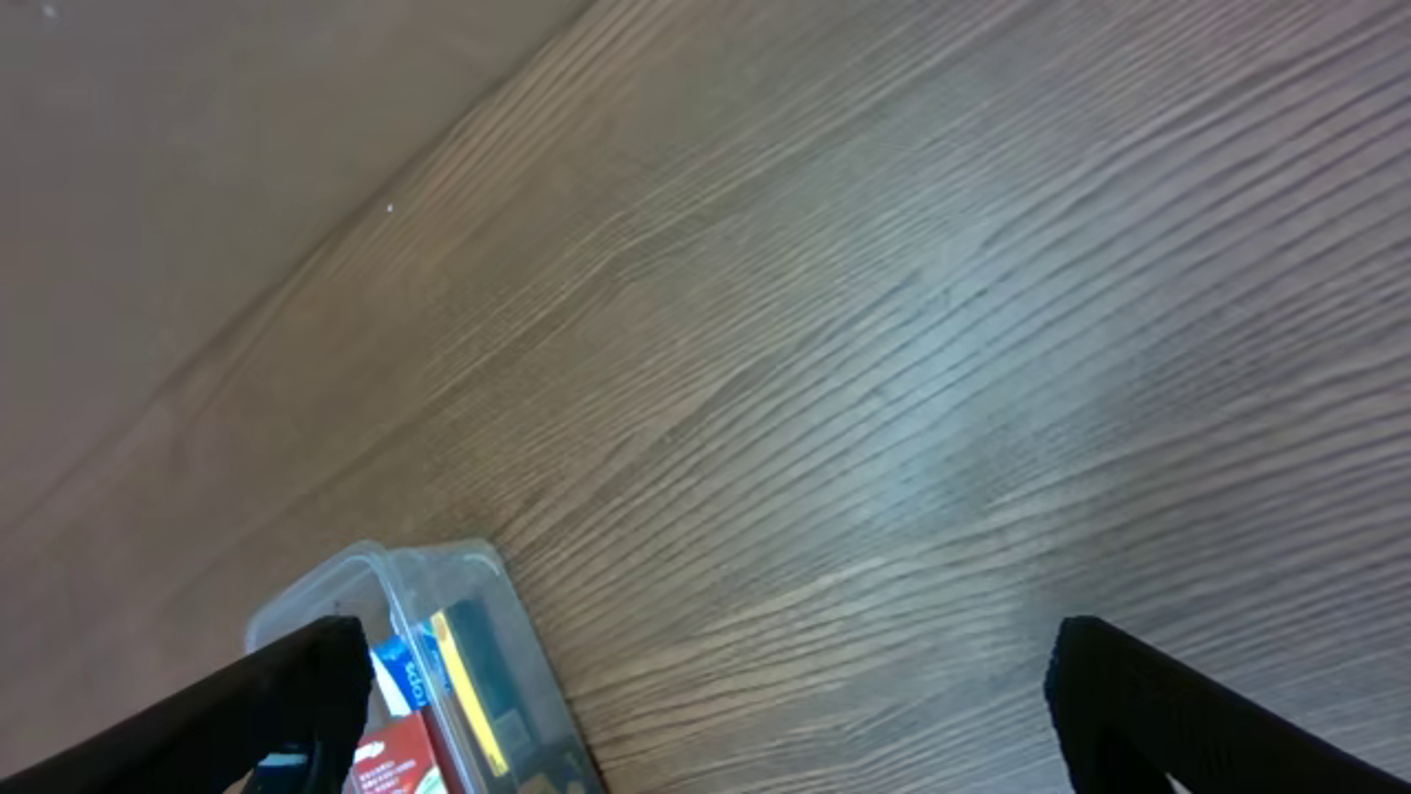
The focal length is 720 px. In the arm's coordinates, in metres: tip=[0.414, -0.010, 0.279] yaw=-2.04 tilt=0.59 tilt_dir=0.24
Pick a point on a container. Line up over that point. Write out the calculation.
Container: at (424, 594)
Going straight down, the gripper lands at: (933, 469)
Offset right in the picture ~ -0.271 m
Offset up in the picture ~ -0.077 m
Picture right, in the arm's axes = (cos(yaw), sin(yaw)) = (cos(-2.04), sin(-2.04)) = (-0.452, -0.892)
Picture up, in the arm's axes = (-sin(yaw), cos(yaw)) = (0.892, -0.452)
Move = offset right * picture right + offset up * picture up = -0.271 * (-0.452, -0.892) + (-0.077) * (0.892, -0.452) = (0.054, 0.277) m
Target = tip + move = (0.414, -0.010) + (0.054, 0.277) = (0.468, 0.267) m
Distance to move = sqrt(0.054**2 + 0.277**2) = 0.282 m
Lined up before moving (within 0.02 m)? 0.282 >= 0.02, so no
